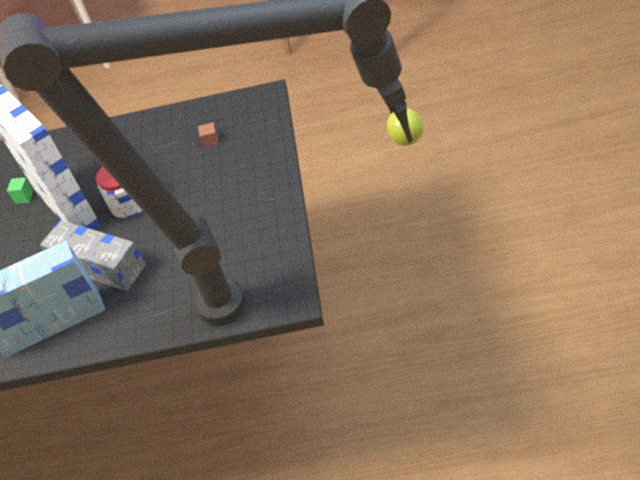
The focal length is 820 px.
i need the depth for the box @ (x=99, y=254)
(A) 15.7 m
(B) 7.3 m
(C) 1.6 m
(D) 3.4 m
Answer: C
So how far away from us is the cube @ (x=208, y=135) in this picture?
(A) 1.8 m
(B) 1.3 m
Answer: A
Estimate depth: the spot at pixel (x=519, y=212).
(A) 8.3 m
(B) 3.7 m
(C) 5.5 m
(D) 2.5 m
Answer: D
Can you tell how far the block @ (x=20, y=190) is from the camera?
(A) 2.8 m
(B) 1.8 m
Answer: B
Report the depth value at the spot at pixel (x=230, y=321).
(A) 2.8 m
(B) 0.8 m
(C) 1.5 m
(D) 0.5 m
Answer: C
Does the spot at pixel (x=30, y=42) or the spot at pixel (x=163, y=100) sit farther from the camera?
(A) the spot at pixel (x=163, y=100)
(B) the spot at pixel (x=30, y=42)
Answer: A
